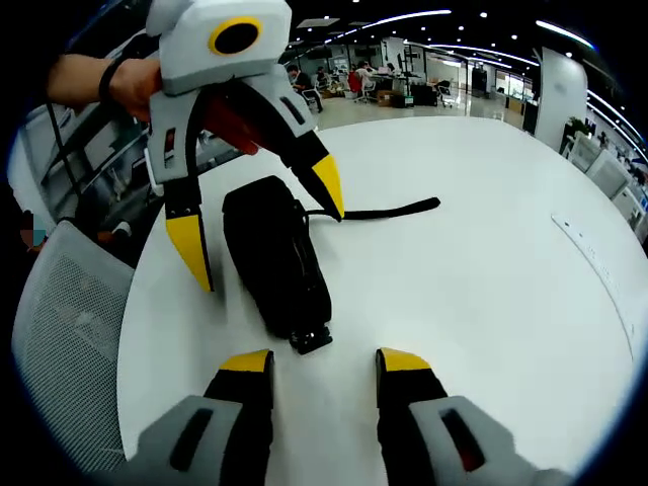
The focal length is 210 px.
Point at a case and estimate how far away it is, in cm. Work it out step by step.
Location: (274, 254)
Edges: (242, 281), (315, 254)
Span in pixels = √((315 − 242)² + (281 − 254)²) = 78 px
Actual span ≈ 4.4 cm
Distance from the camera = focal length × actual span ÷ span in pixels = 210 × 4.4 ÷ 78 = 11.8 cm
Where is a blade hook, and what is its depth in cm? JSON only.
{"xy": [311, 339], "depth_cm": 12.7}
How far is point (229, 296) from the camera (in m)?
0.17
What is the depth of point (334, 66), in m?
4.07
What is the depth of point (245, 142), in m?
0.16
